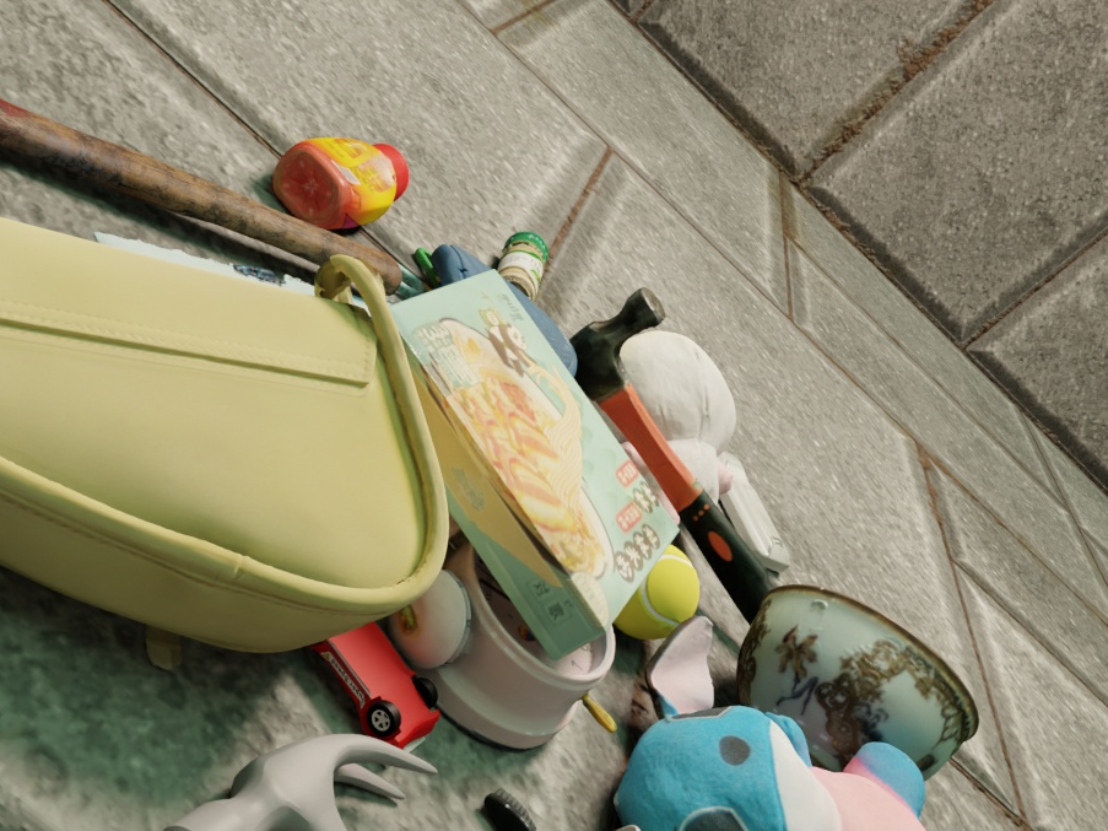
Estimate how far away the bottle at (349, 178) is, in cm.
85.9
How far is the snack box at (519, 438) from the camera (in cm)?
61.3
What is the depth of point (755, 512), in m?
1.008
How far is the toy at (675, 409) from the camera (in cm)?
91.4
